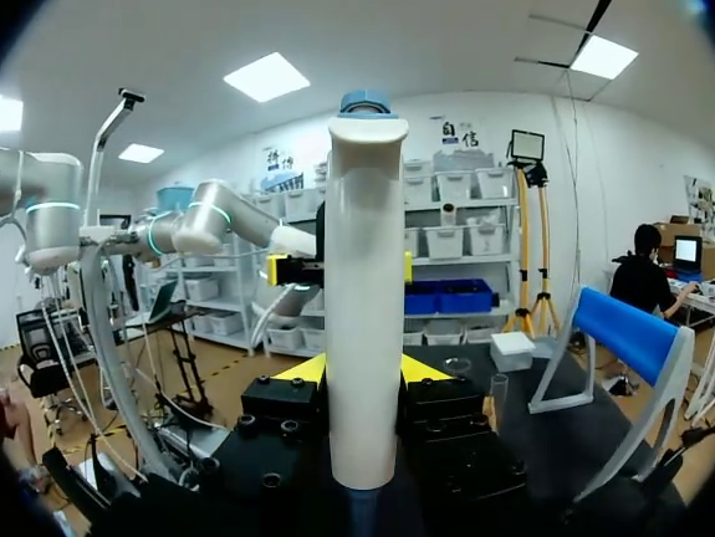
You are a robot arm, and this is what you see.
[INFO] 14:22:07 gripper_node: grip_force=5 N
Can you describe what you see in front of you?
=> A gripper holds a tall white cylindrical object in a lab-like room with robot arms, shelves of storage bins, yellow tripods and a person sitting at a desk on the right.
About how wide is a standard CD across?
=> About 12 centimetres
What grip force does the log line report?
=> The log reports a grip force of 5 N.
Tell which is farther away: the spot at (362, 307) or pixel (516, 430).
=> pixel (516, 430)
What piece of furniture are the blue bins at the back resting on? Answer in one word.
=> Shelf
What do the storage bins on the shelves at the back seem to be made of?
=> Plastic
